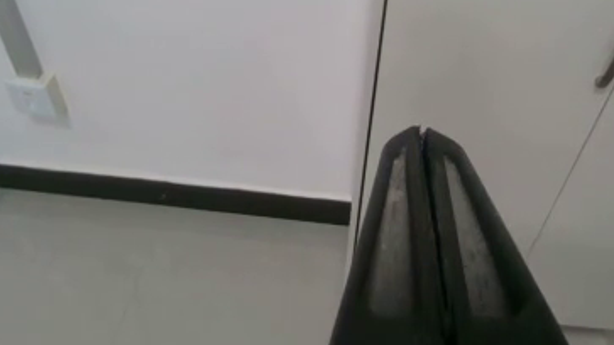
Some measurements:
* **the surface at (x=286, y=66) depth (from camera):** 88 centimetres.
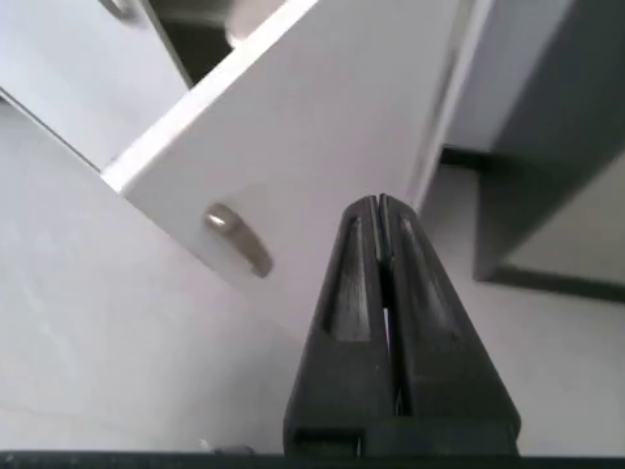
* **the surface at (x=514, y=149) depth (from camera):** 76 centimetres.
